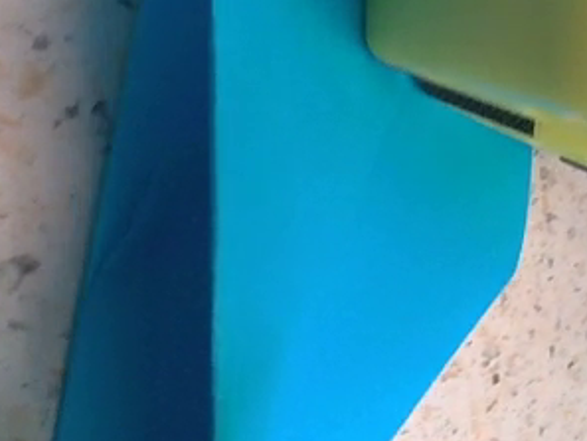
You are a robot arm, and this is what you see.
> Which is further off, the surface at x=143, y=184 or the surface at x=552, y=307?
surface at x=552, y=307
> Say the depth of the surface at x=265, y=406. Answer in meters.
0.107
> Can you tell how far the surface at x=499, y=26 is from the camera (meters)?
0.084
